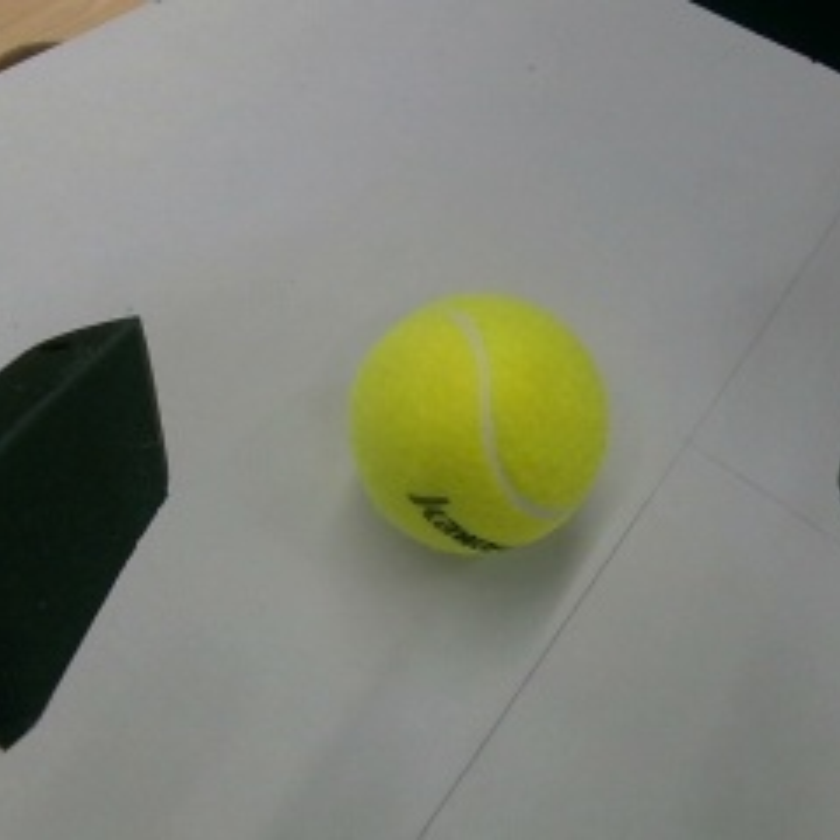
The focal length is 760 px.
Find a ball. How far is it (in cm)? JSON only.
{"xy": [477, 421], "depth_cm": 16.8}
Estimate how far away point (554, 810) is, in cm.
18.2
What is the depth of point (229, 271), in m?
0.259
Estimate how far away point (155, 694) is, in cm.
18.4
